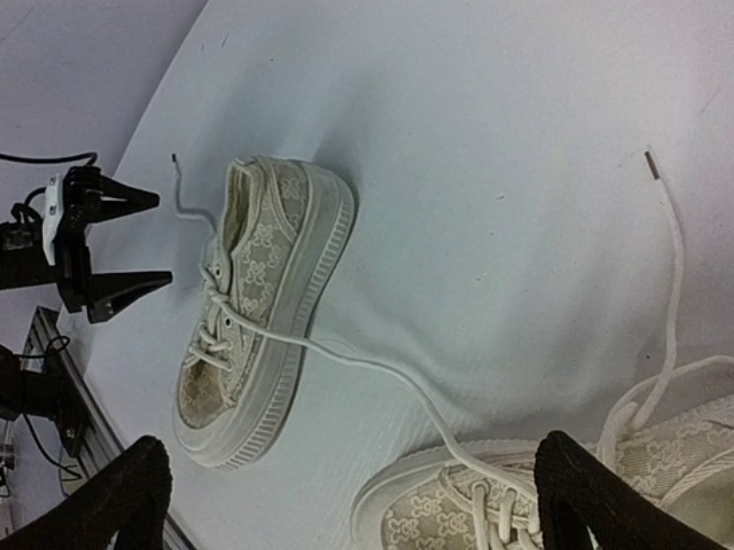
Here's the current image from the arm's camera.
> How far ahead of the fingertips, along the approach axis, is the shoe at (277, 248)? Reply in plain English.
Measured along the approach axis, the fingertips are short of the shoe at (277, 248) by 20.7 cm.
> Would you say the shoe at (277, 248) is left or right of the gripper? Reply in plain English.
To line up with the shoe at (277, 248), the gripper must shift left.
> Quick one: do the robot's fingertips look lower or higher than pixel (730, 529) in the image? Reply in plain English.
The robot's fingertips are higher in the image.
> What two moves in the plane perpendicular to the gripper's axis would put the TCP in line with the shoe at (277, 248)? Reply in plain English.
The in-plane displacement from the gripper axis to the shoe at (277, 248) amounts to 5.2 cm left and 6.0 cm down.
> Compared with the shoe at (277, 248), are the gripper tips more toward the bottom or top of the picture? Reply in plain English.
The gripper tips are nearer the bottom of the picture than the shoe at (277, 248).
